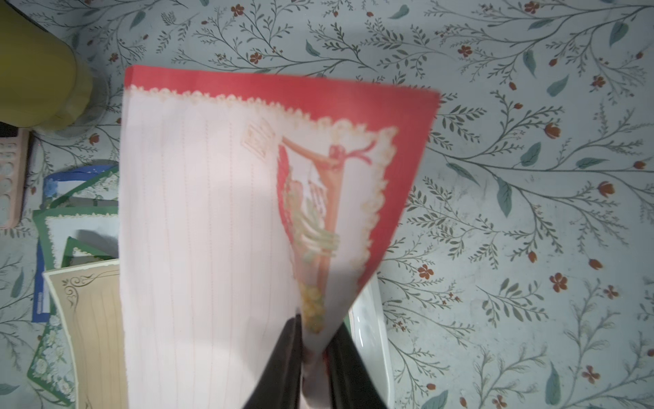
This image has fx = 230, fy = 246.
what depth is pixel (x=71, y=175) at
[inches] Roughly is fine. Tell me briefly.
Roughly 11 inches.
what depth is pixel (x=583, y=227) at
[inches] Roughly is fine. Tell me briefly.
Roughly 9 inches.
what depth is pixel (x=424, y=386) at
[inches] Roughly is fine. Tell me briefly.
Roughly 9 inches.
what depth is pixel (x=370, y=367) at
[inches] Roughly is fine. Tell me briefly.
Roughly 9 inches.
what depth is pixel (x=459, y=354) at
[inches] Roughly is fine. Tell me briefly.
Roughly 9 inches.
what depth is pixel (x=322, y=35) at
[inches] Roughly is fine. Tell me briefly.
Roughly 12 inches.
